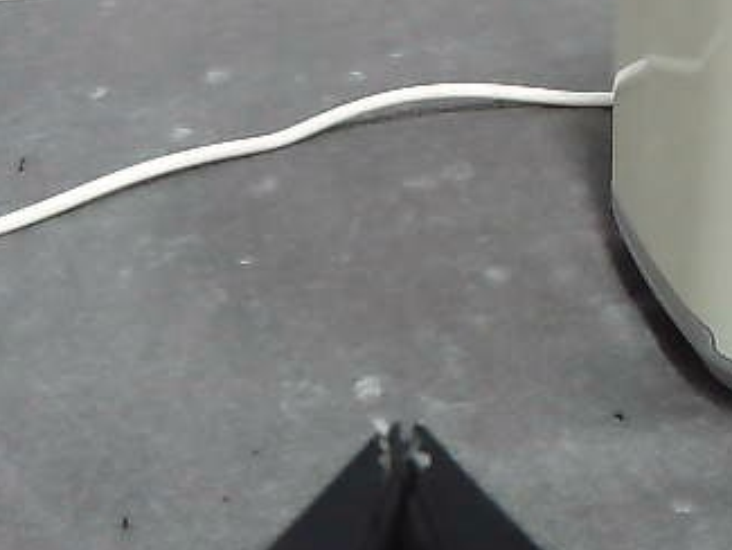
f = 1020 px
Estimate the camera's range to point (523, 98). Approximately 0.489 m.
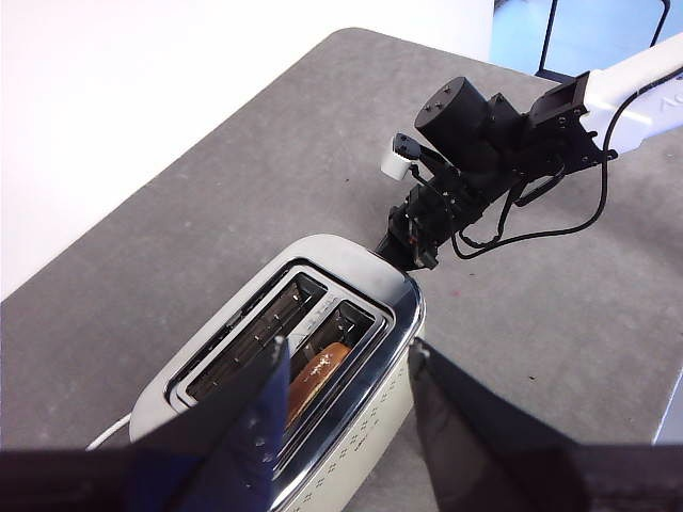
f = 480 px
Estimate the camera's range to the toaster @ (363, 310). Approximately 0.411 m.
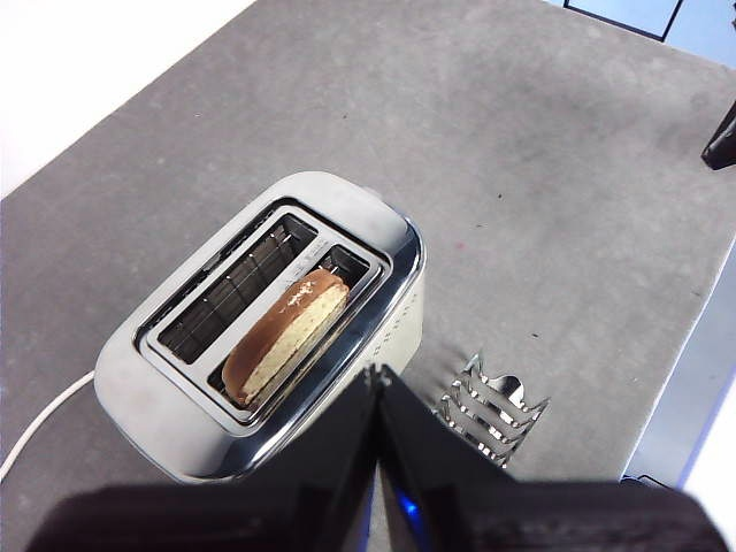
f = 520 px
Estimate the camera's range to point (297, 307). Approximately 0.320 m.
